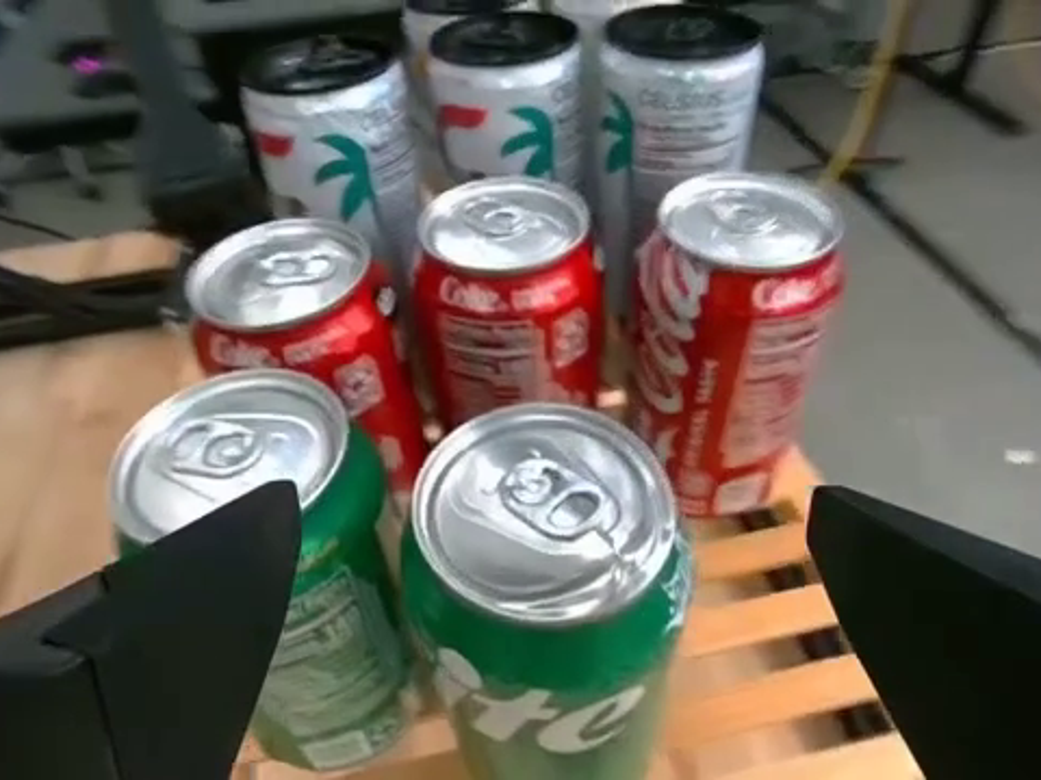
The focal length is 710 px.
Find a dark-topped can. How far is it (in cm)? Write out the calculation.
Pixel: (504, 55)
Opposite edges: (437, 103), (580, 100)
Apparent size = √((580 - 437)² + (103 - 100)²) = 143 px
Real size ≈ 5.1 cm
Distance = focal length × real size / apparent size = 710 × 5.1 / 143 = 25.3 cm
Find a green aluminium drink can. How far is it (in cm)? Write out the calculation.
Pixel: (547, 553)
Opposite edges: (404, 591), (690, 591)
Apparent size = 690 - 404 = 286 px
Real size ≈ 5.9 cm
Distance = focal length × real size / apparent size = 710 × 5.9 / 286 = 14.6 cm
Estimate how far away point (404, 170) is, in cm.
25.5
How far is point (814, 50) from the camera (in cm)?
299.3
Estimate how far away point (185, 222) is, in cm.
60.3
